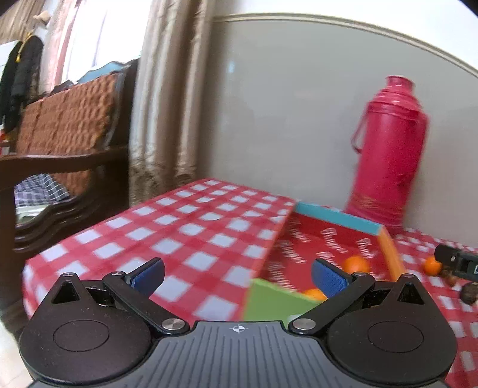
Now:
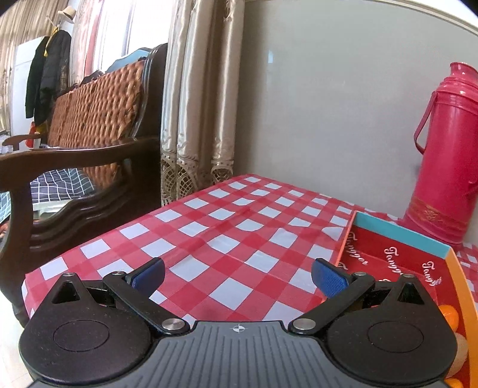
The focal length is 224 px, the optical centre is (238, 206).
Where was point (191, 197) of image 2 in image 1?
[160, 197]
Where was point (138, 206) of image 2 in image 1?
[109, 210]
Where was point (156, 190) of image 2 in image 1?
[122, 196]
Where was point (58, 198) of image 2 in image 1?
[36, 204]
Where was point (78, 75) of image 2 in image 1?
[48, 83]
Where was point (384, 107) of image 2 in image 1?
[327, 117]
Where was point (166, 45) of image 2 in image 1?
[137, 61]
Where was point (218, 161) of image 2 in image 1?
[182, 167]
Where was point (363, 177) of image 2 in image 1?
[309, 177]
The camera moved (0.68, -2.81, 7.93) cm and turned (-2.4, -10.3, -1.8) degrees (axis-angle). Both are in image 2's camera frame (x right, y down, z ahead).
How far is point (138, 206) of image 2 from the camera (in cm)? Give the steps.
Same point in image 1: (109, 210)
Lens distortion: too large to triangulate
Depth by eye ≈ 66.9 cm
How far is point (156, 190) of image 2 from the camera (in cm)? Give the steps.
Same point in image 1: (122, 196)
Lens distortion: too large to triangulate
Depth by eye ≈ 69.5 cm
